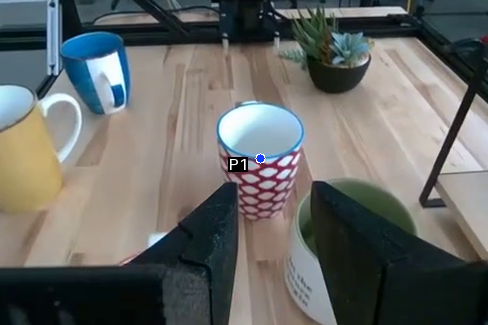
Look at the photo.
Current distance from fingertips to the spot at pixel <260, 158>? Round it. Roughly 7 inches
